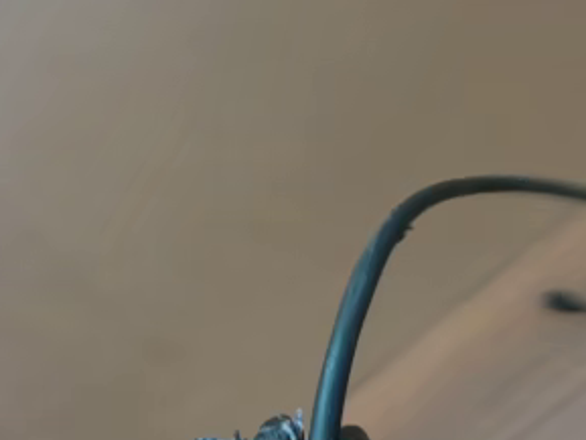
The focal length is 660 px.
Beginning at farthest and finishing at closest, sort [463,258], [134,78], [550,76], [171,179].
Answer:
[463,258] > [550,76] > [171,179] > [134,78]

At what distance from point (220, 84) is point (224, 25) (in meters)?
0.047

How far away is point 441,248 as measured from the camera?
2.184 feet

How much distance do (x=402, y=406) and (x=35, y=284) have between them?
1.182ft

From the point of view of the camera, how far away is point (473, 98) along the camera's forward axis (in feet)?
2.005

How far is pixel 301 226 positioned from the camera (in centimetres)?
61.6

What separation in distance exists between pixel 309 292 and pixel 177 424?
0.616 ft

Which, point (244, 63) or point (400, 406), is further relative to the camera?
point (400, 406)

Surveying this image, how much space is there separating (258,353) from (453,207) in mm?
242

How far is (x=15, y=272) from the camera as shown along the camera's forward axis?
1.846 ft

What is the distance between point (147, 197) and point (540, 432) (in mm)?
385

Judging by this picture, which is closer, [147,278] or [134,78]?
[134,78]

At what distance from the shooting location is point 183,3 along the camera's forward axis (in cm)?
51.4

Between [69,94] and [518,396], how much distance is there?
45.5 centimetres

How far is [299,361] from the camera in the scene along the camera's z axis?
2.211ft

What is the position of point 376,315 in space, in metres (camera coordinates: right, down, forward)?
(0.086, 0.098, 0.676)

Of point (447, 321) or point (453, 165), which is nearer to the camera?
point (453, 165)

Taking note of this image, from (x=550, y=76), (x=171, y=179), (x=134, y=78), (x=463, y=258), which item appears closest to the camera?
(x=134, y=78)

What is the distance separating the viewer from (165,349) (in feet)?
2.060

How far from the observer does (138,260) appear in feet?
1.926

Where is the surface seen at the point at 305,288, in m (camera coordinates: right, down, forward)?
(0.013, 0.067, 0.642)

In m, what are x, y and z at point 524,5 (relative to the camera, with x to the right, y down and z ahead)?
(0.212, -0.196, 0.588)

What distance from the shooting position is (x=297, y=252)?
62.5 centimetres
